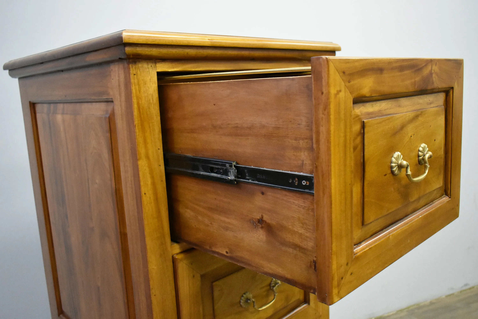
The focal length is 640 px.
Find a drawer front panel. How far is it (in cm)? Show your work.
Location: (382, 162)
Opposite edges: (334, 302), (405, 59)
Span in the image = sqrt((405 - 334)**2 + (302 - 59)**2) = 253 px
Actual span ~ 39.3 cm
Distance = focal length * actual span / span in the image = 640 * 39.3 / 253 = 99.4 cm
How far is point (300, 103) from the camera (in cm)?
92.8
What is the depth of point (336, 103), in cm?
89.9
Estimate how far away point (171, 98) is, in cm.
115.1
